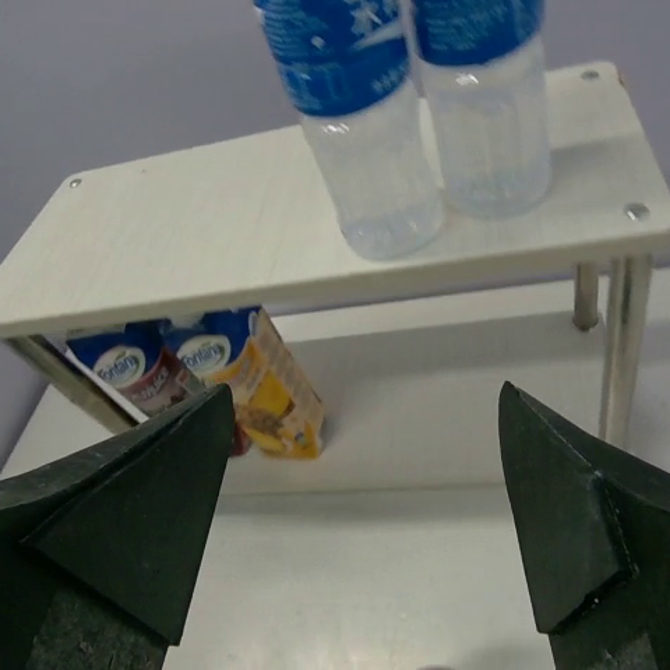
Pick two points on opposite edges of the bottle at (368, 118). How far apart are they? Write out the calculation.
Real size: about 6.0 cm
Opposite edges: (305, 133), (418, 108)
Apparent size = sqrt((418 - 305)^2 + (133 - 108)^2) = 116 px
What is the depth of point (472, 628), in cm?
50.3
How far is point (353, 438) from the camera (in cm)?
59.1
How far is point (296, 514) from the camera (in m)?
0.623
